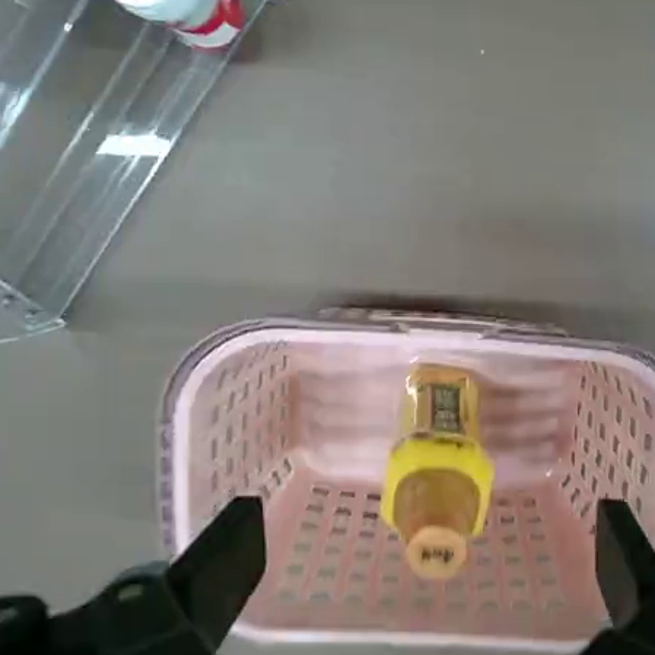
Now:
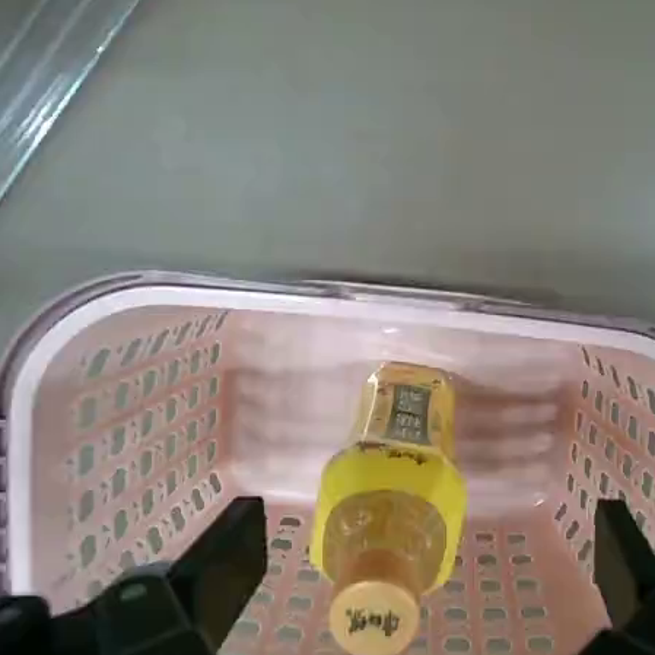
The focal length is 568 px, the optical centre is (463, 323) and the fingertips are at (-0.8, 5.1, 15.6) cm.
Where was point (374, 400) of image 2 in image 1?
[416, 398]
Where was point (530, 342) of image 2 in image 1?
[538, 353]
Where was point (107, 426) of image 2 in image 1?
[224, 424]
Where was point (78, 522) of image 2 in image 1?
[211, 493]
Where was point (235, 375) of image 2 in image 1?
[298, 378]
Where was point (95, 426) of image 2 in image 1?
[218, 425]
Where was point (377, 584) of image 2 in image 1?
[437, 530]
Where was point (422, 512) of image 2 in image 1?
[463, 483]
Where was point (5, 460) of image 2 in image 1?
[169, 452]
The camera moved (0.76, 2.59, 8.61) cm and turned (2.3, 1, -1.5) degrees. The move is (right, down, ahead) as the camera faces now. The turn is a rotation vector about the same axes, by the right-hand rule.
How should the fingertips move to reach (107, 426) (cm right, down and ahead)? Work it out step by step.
Match in image 1: (224, 424)
Lens distortion: small
Corrected for the turn = (224, 424) rotated by (-2.3, -1, 1.5) degrees = (207, 442)
Parallax in x = 207 - 107 = 100 px
Pixels from centre = 207 - 463 = -256 px
Depth = (focal length * move right - pixels from centre * move ahead) / parallax = (568 * 0.76 - (-256) * 8.61) / 100 = (431.68 - (-2204.16)) / 100 = 2635.84 / 100 = 26.4 cm
Right of the camera ≈ -16.8 cm
Down from the camera ≈ 4.9 cm
From the fingertips = (right, down, depth) - fingertips = (-16.8, 4.9, 26.4) - (-0.8, 5.1, 15.6) = (-16.0, -0.2, 10.8) cm
Would closing now pinch that exact spot? no
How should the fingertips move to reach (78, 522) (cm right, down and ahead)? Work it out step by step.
Match in image 1: (211, 493)
Lens distortion: small
Corrected for the turn = (211, 493) rotated by (-2.3, -1, 1.5) degrees = (191, 513)
Parallax in x = 191 - 78 = 113 px
Pixels from centre = 191 - 463 = -272 px
Depth = (focal length * move right - pixels from centre * move ahead) / parallax = (568 * 0.76 - (-272) * 8.61) / 113 = (431.68 - (-2341.92)) / 113 = 2773.6 / 113 = 24.5 cm
Right of the camera ≈ -16.8 cm
Down from the camera ≈ 8.7 cm
From the fingertips = (right, down, depth) - fingertips = (-16.8, 8.7, 24.5) - (-0.8, 5.1, 15.6) = (-16.0, 3.6, 8.9) cm
Would closing now pinch that exact spot? no
